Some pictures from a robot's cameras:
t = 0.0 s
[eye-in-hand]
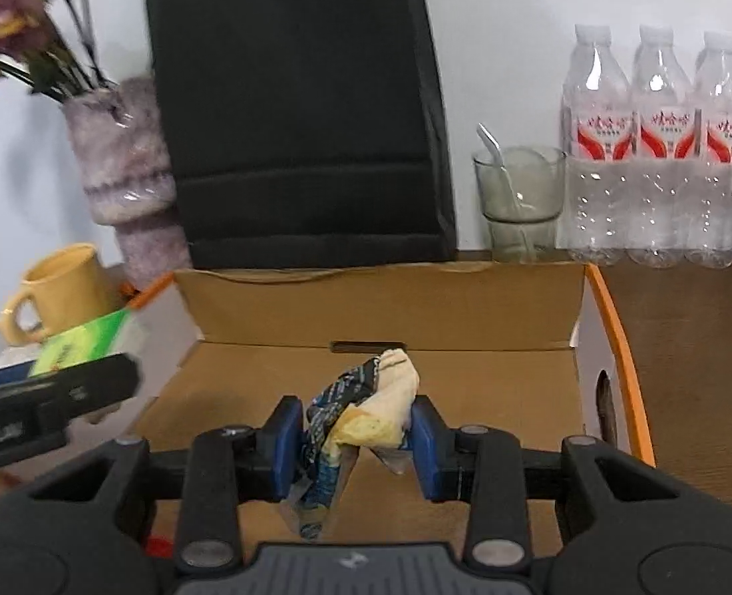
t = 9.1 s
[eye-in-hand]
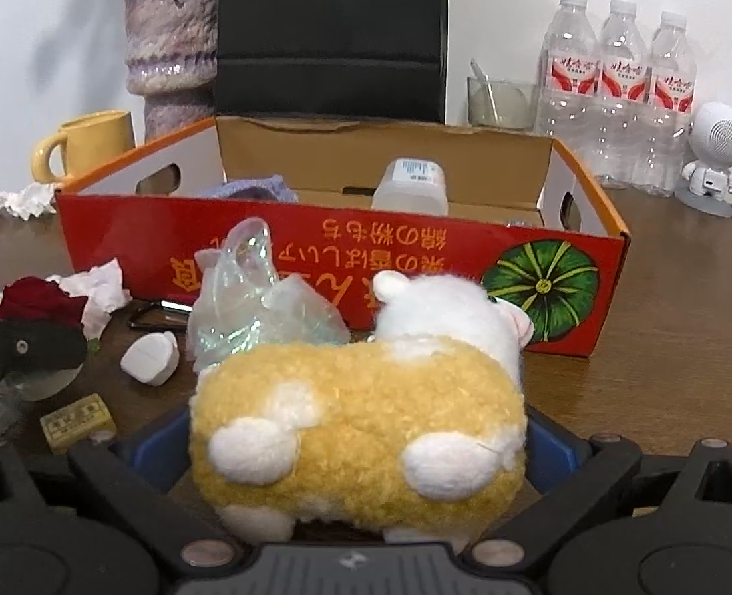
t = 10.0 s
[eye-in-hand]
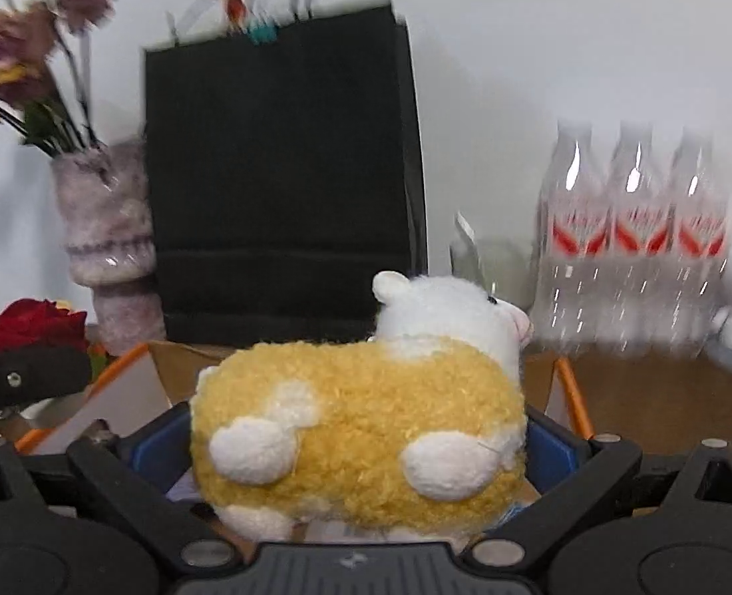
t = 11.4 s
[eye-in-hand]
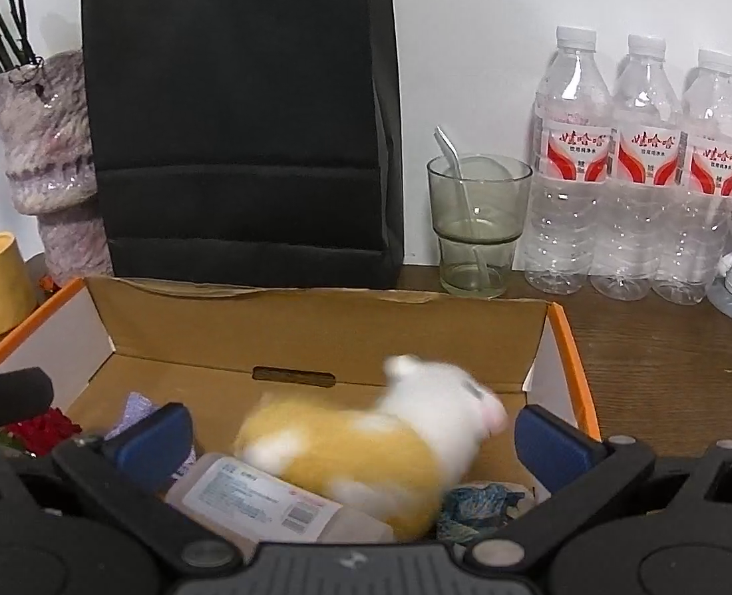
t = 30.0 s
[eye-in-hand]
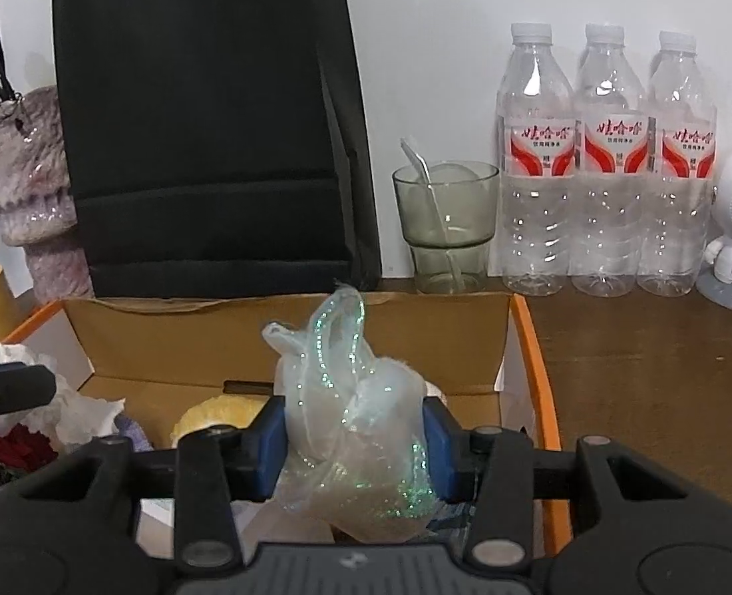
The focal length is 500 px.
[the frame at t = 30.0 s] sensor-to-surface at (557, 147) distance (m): 0.348
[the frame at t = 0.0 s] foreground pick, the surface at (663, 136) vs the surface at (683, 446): surface at (683, 446)
